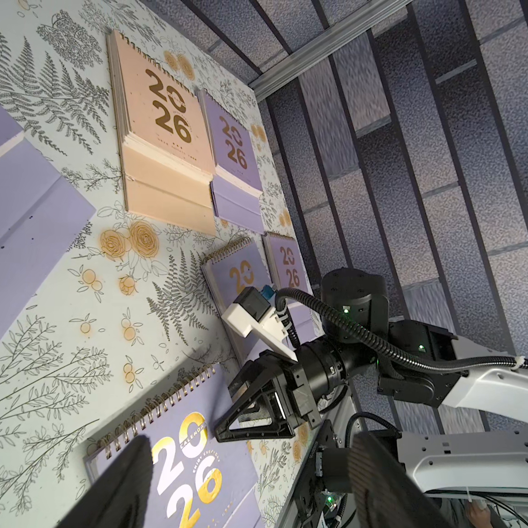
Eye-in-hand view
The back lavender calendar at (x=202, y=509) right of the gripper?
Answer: No.
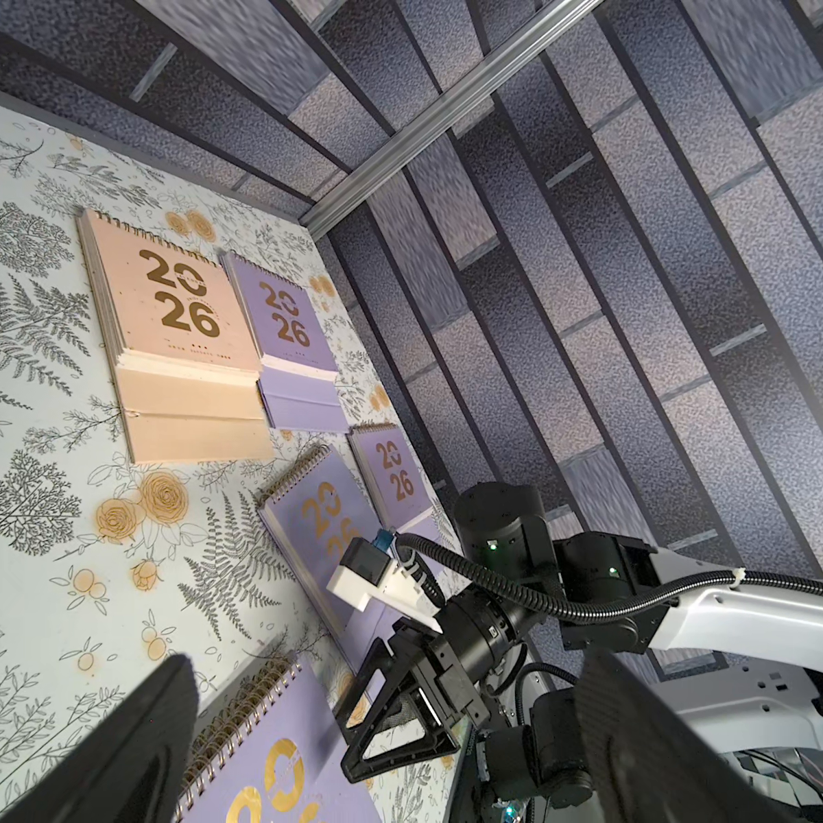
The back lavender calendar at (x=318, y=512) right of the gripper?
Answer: No.
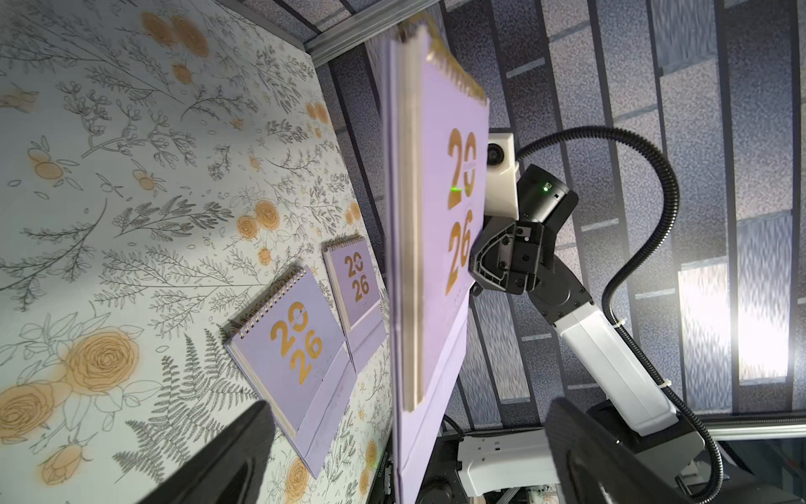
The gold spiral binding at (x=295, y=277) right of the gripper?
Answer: No.
